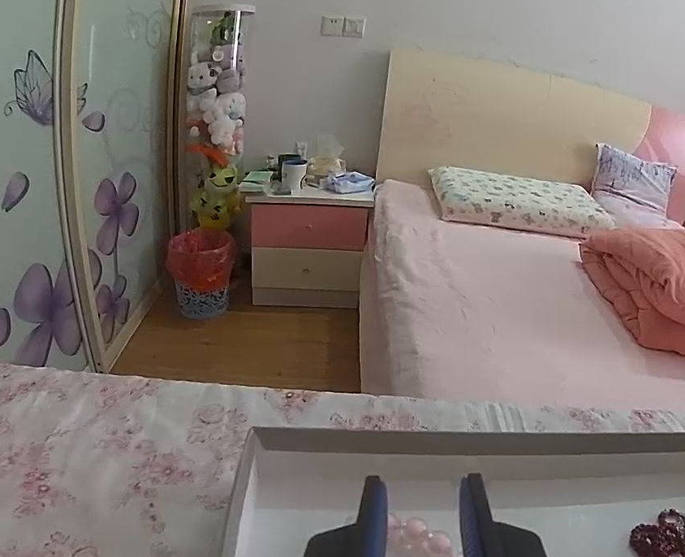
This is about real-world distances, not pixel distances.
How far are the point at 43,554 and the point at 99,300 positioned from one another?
1482 mm

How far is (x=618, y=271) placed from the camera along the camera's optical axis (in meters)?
1.26

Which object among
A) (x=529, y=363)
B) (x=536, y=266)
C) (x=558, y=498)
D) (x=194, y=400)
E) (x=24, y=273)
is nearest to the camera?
(x=558, y=498)

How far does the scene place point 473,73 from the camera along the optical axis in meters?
1.90

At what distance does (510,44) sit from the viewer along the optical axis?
6.233 ft

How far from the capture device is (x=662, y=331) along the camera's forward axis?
1.00 metres

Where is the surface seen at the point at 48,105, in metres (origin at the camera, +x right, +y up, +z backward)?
(-0.805, 0.499, -1.127)

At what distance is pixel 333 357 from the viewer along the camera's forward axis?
1.69 m

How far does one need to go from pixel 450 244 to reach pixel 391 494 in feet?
4.32

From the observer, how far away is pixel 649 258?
1059 mm

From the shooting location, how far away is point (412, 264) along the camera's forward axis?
1.34 metres

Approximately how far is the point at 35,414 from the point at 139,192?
1.68 meters

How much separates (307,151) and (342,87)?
1.024 feet

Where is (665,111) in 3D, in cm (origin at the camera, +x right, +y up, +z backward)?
(143.8, 85.8, -189.0)

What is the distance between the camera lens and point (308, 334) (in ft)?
5.96

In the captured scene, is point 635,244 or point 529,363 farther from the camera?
point 635,244

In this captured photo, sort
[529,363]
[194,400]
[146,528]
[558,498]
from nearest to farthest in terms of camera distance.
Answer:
1. [146,528]
2. [558,498]
3. [194,400]
4. [529,363]

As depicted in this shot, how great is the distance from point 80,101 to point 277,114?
950 mm

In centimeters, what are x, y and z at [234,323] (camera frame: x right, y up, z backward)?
(-41.7, -16.2, -188.3)

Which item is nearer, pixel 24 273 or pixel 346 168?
pixel 24 273

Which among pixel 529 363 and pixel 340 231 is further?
pixel 340 231

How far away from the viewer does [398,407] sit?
316 millimetres
